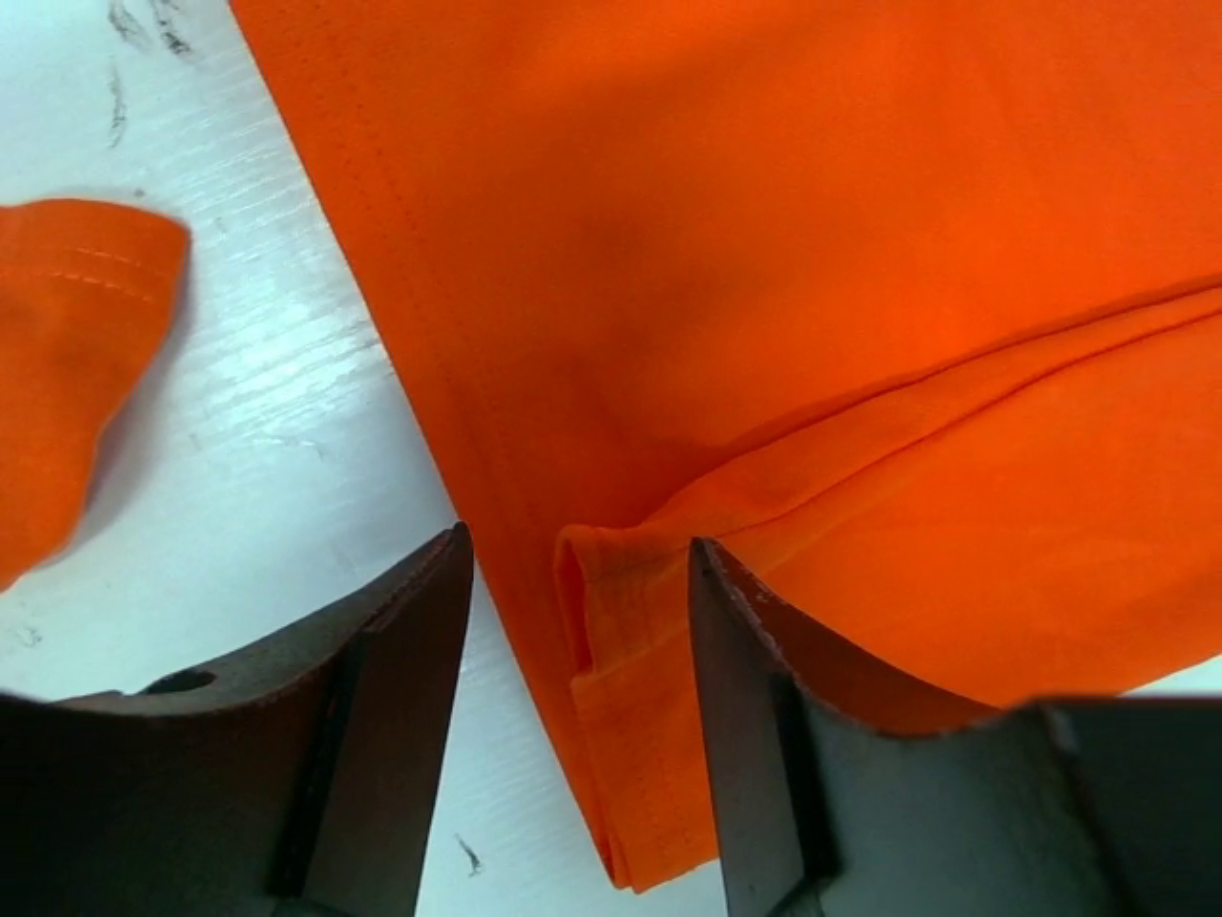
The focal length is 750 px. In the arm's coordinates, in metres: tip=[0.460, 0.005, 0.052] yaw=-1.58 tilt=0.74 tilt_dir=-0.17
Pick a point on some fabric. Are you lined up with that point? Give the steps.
Fabric: pixel (837, 287)
Where the gripper would land, going straight down: (573, 540)
Offset right in the picture ≈ 0.067 m
Offset up in the picture ≈ 0.056 m
Picture right, in the arm's axes = (cos(yaw), sin(yaw)) = (cos(-1.58), sin(-1.58)) = (-0.009, -1.000)
Picture up, in the arm's axes = (-sin(yaw), cos(yaw)) = (1.000, -0.009)
Move = offset right × picture right + offset up × picture up = 0.067 × (-0.009, -1.000) + 0.056 × (1.000, -0.009) = (0.055, -0.068) m
New position = tip + move = (0.460, 0.005) + (0.055, -0.068) = (0.515, -0.063) m
Distance to move = √(0.055² + (-0.068)²) = 0.087 m
Lined up (within 0.02 m)? 0.087 ≥ 0.02, so no
